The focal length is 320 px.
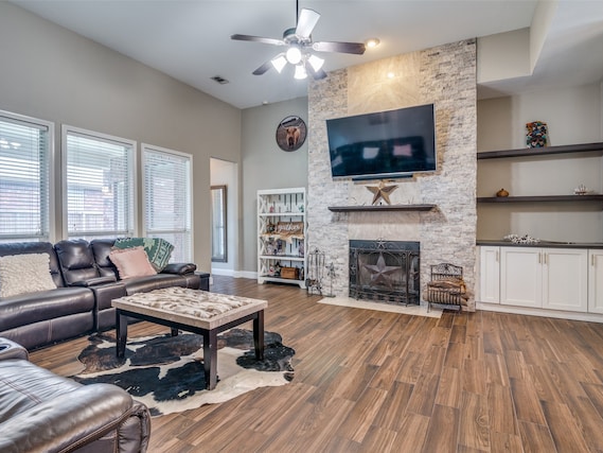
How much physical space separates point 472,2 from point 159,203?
16.5ft

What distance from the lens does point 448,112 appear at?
4.32 m

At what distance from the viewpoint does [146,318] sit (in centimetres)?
257

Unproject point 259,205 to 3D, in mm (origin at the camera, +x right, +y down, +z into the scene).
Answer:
(-801, -405, 6169)

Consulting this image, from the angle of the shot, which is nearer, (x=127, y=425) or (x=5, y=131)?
(x=127, y=425)

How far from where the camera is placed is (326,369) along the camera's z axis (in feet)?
8.47

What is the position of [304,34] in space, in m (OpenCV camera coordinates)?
(0.04, -1.89, 3.17)

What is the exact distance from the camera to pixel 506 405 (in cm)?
203

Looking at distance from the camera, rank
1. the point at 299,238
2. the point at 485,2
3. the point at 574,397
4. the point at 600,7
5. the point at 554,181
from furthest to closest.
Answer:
the point at 299,238
the point at 554,181
the point at 485,2
the point at 600,7
the point at 574,397

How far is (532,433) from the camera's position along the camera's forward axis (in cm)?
176

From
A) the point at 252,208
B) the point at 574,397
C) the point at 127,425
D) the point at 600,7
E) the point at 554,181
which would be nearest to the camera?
the point at 127,425

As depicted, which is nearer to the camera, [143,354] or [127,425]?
[127,425]

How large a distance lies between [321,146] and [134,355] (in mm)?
3856

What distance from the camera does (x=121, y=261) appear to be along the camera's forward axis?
4.09 m

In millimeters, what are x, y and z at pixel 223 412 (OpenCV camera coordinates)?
(-489, 1164, 2034)

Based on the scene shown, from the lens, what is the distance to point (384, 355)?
2828mm

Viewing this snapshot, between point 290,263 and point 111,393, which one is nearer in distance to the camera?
point 111,393

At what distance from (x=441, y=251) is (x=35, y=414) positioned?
4398mm

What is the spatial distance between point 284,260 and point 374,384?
3997 millimetres

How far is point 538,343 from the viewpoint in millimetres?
3063

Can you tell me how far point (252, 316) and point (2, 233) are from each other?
121 inches

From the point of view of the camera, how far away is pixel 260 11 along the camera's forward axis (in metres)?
3.66

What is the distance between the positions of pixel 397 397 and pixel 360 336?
1150 mm
